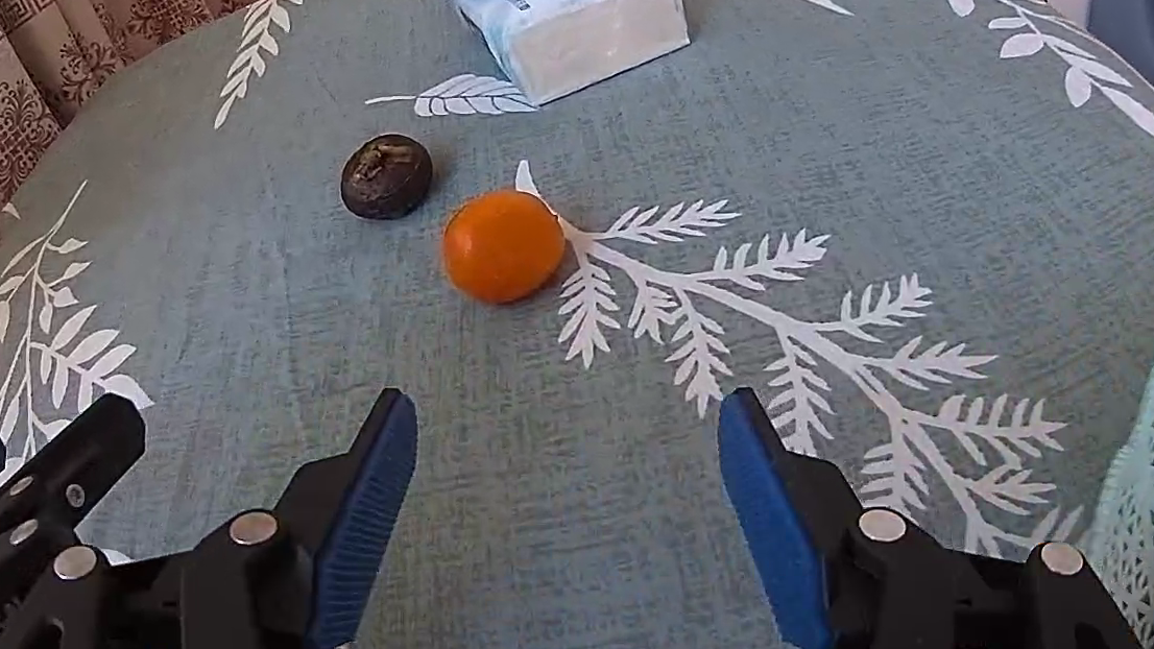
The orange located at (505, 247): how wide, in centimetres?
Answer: 4.4 centimetres
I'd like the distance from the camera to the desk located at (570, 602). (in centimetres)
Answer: 14.7 centimetres
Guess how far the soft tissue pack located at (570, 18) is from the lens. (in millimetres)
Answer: 287 millimetres
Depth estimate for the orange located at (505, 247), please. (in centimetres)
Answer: 21.6 centimetres
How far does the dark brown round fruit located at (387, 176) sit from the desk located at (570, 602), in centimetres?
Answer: 18.4 centimetres
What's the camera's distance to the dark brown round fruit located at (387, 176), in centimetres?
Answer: 26.4 centimetres
